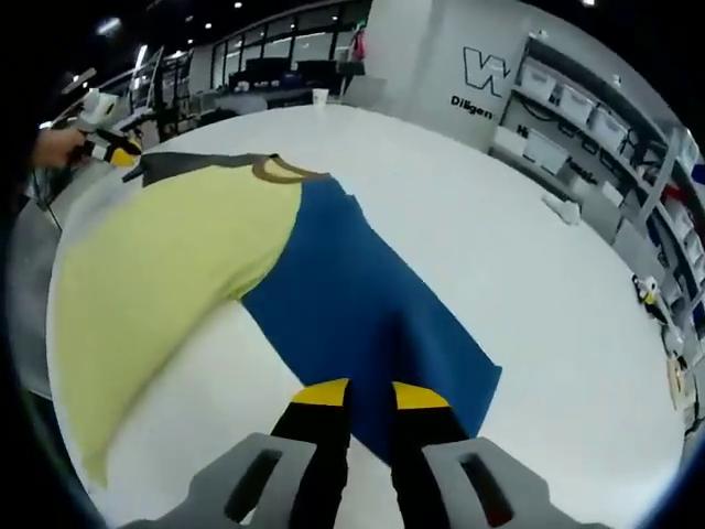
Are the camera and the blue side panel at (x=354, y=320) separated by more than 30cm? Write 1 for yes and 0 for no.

0

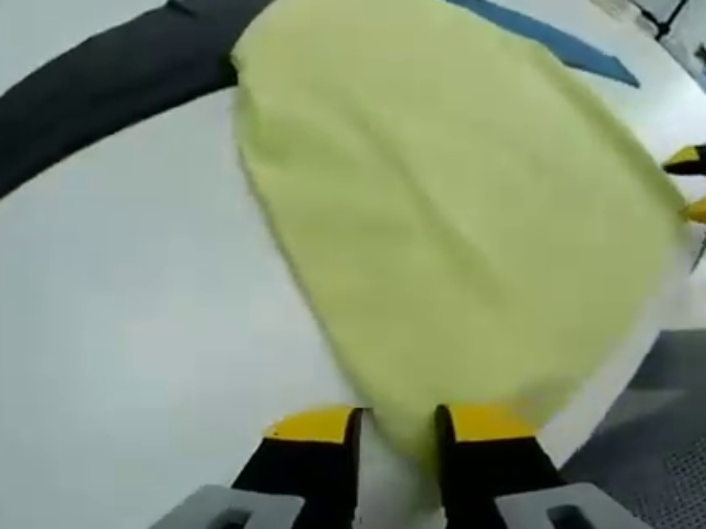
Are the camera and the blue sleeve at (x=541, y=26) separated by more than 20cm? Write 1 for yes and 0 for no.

1

